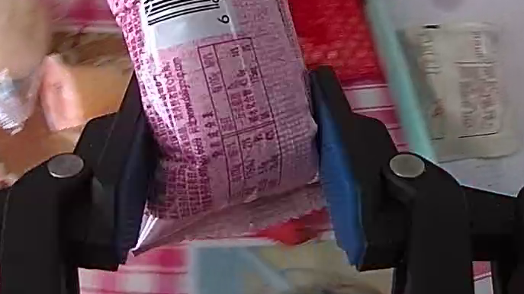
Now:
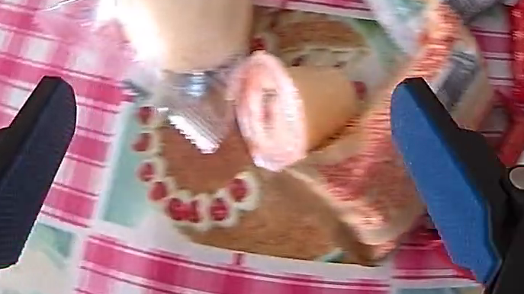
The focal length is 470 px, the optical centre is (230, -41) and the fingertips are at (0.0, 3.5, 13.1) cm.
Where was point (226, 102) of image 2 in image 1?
[28, 98]
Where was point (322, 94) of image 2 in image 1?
[97, 83]
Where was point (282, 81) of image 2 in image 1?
[62, 74]
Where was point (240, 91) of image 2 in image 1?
[39, 90]
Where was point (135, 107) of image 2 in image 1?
out of view
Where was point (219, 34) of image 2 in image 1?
[21, 47]
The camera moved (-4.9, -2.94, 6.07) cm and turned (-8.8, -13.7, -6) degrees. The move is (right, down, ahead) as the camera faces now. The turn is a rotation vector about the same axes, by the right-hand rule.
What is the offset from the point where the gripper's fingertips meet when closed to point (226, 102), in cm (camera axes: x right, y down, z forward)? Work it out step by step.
In image 1: (28, 98)
Lens distortion: too large to triangulate
Estimated depth ≈ 17.1 cm
Right of the camera ≈ -0.1 cm
Down from the camera ≈ 5.4 cm
Offset = (right, down, depth) - fingertips = (-0.1, 5.4, 17.1) - (0.0, 3.5, 13.1) = (-0.1, 1.9, 4.0) cm
Between the fingers? no
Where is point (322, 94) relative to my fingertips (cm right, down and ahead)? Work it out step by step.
In image 1: (97, 83)
Lens distortion: too large to triangulate
Estimated depth ≈ 16.1 cm
Right of the camera ≈ 3.3 cm
Down from the camera ≈ 4.8 cm
Offset = (right, down, depth) - fingertips = (3.3, 4.8, 16.1) - (0.0, 3.5, 13.1) = (3.3, 1.3, 3.0) cm
Between the fingers? no
